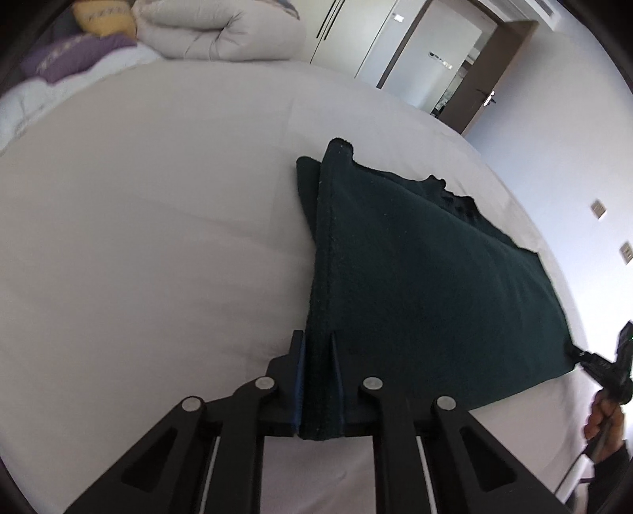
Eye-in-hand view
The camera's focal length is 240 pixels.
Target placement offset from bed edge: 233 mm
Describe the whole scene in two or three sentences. A dark green piece of fabric lies folded on a bed with a pale sheet, with black gripper jaws at its near edge and a hand-held black device at its right corner. Cushions and a bundled duvet sit at the far end of the bed. Behind it are white cabinets and an open brown door.
Looking at this photo, what's the depth of the white sheet at pixel (158, 257)? No need to be exact. 6 inches
Camera-to-spot at (136, 258) range? No need to be exact. 5 inches
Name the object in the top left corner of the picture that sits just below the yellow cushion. It is a purple cushion.
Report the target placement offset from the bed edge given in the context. The target placement offset from the bed edge is 233 mm.
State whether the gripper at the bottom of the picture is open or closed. Closed on the fabric.
So how far away from us is the spot at (394, 401) in this picture? No need to be exact. 3 inches
So how far away from us is the spot at (319, 349) in this picture? No need to be exact. 5 inches
